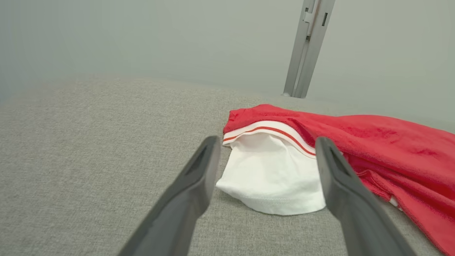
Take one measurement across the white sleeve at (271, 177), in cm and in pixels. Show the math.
Physical span ≈ 9.5 cm
Endpoints: (268, 214), (278, 122)
Span in the image = √((278 − 268)² + (214 − 122)²) = 93 px
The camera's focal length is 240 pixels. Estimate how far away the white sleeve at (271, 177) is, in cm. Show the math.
Depth = focal length × physical span / span in the image = 240 × 9.5 / 93 = 24.5 cm
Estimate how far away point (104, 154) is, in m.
0.251
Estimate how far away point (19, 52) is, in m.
0.686
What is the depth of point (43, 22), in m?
0.644
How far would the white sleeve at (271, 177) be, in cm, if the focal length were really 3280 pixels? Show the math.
Depth = focal length × physical span / span in the image = 3280 × 9.5 / 93 = 335.1 cm
